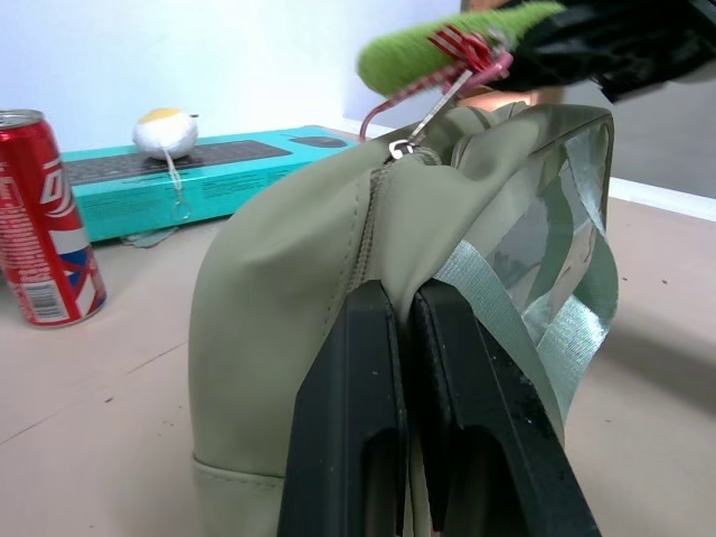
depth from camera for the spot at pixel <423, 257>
91 millimeters
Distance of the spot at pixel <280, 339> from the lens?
115 millimeters
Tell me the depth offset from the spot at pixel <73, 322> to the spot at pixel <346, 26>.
523 millimeters
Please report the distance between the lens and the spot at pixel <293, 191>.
125 millimeters
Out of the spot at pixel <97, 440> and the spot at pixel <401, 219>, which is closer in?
The spot at pixel <401, 219>
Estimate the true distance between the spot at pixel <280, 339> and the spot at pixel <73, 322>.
273 millimeters
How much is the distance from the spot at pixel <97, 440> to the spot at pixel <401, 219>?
220 millimeters
